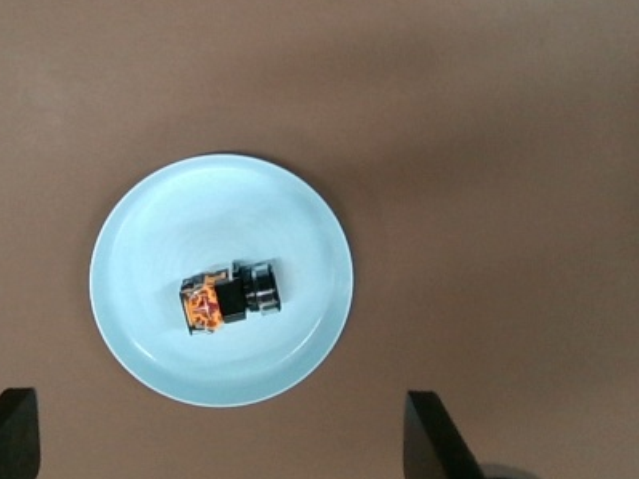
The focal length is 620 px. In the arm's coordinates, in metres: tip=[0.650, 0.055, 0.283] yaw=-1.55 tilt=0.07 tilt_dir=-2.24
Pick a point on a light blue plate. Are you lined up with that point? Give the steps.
Light blue plate: at (204, 213)
Where the gripper would land: (225, 225)
Error right in the image ≈ -0.014 m
Error up in the image ≈ 0.009 m
Image right, in the arm's axes = (cos(yaw), sin(yaw)) = (cos(-1.55), sin(-1.55)) = (0.021, -1.000)
Image up, in the arm's axes = (-sin(yaw), cos(yaw)) = (1.000, 0.021)
Move = error right × image right + error up × image up = -0.014 × (0.021, -1.000) + 0.009 × (1.000, 0.021) = (0.009, 0.014) m
Goal = tip + move = (0.650, 0.055) + (0.009, 0.014) = (0.659, 0.069) m
Distance to move = √(0.009² + 0.014²) = 0.017 m
Lined up (within 0.02 m)? 0.017 < 0.02, so yes
